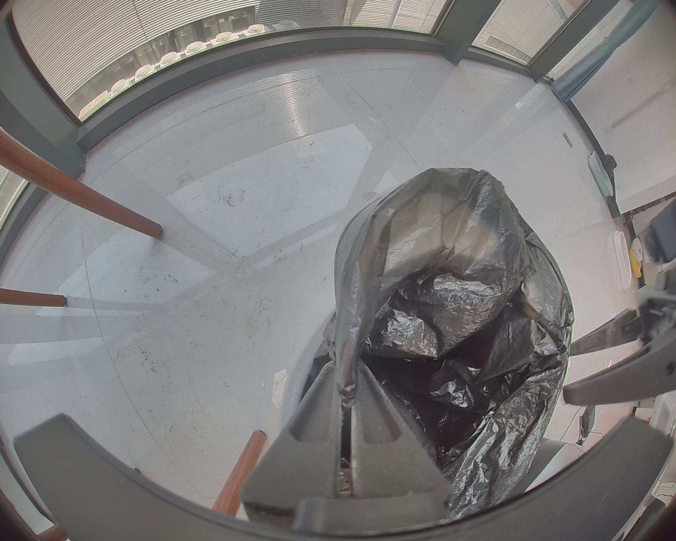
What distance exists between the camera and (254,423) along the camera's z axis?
11.74 inches

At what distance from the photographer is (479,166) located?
1.531 ft

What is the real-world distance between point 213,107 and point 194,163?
0.168 m

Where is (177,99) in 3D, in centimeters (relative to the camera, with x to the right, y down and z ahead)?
(-41.9, -43.6, 33.9)

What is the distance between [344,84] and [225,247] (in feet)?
1.663

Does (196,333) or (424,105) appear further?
(424,105)

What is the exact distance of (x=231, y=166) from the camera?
34.8 cm

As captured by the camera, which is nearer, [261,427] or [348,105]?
[261,427]

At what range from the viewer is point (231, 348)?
0.312 metres

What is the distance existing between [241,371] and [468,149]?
0.757m

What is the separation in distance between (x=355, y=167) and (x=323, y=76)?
31.7 cm

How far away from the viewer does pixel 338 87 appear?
416mm

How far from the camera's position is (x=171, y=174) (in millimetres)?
324

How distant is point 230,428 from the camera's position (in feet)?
0.946

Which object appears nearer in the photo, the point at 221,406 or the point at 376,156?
the point at 221,406

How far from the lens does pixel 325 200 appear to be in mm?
372

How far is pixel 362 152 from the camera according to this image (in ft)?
1.310

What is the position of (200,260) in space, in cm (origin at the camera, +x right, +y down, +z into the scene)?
(-24.0, -1.6, 32.0)

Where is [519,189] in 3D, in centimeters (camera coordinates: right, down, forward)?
(58.3, -25.2, 49.3)

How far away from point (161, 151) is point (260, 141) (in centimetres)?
23.4

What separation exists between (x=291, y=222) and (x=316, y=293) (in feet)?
0.434
